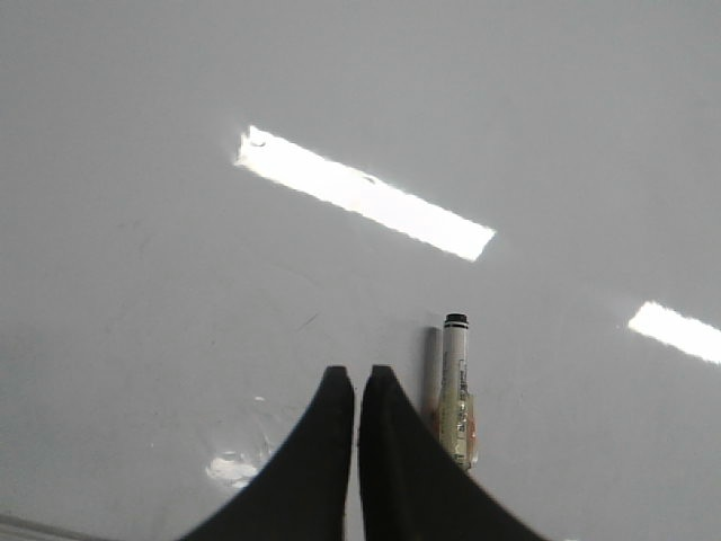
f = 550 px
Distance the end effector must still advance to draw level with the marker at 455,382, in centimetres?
Roughly 18.1 cm ahead of the tips.
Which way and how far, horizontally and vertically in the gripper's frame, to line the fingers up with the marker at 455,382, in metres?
The gripper should go 0.059 m right and 0.117 m down.
